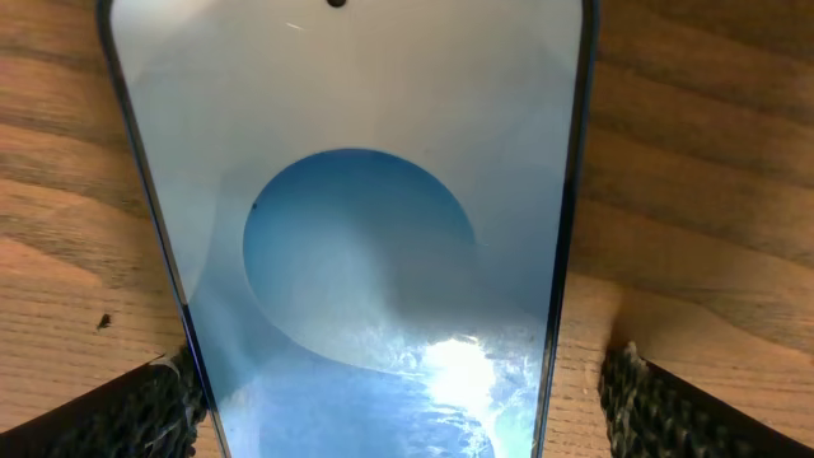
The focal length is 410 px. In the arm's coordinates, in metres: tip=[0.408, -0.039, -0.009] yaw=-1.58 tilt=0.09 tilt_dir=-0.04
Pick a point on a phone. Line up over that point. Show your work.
Phone: at (354, 127)
Where the gripper would land: (406, 375)
Error right in the picture ~ -0.009 m
Error up in the picture ~ 0.057 m
Picture right, in the arm's axes = (cos(yaw), sin(yaw)) = (cos(-1.58), sin(-1.58)) = (-0.009, -1.000)
Picture up, in the arm's axes = (-sin(yaw), cos(yaw)) = (1.000, -0.009)
Move = error right * picture right + error up * picture up = -0.009 * (-0.009, -1.000) + 0.057 * (1.000, -0.009) = (0.057, 0.008) m
Target = tip + move = (0.408, -0.039) + (0.057, 0.008) = (0.465, -0.031) m
Length of the move = sqrt(0.057**2 + 0.008**2) = 0.058 m
Lined up to begin with (within 0.02 m)? 0.058 >= 0.02, so no
